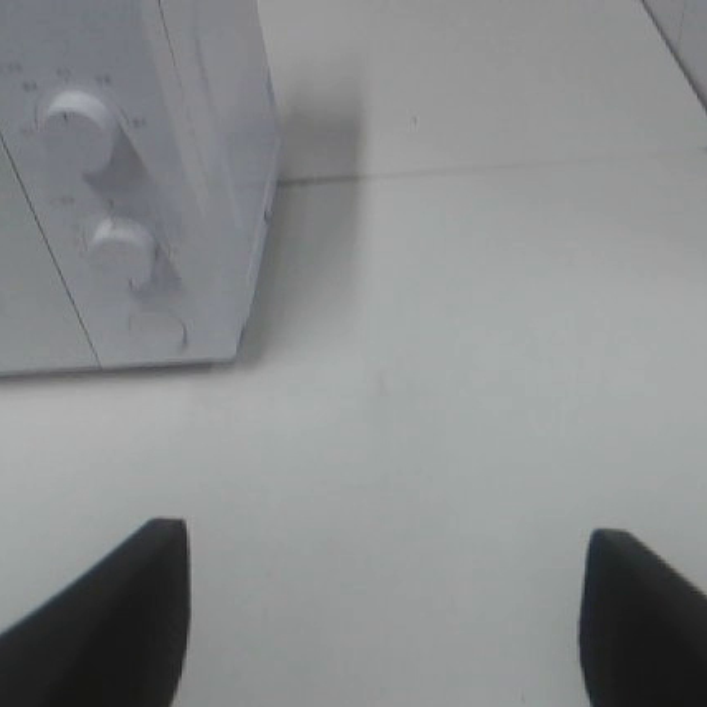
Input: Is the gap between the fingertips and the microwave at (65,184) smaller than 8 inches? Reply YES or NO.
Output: NO
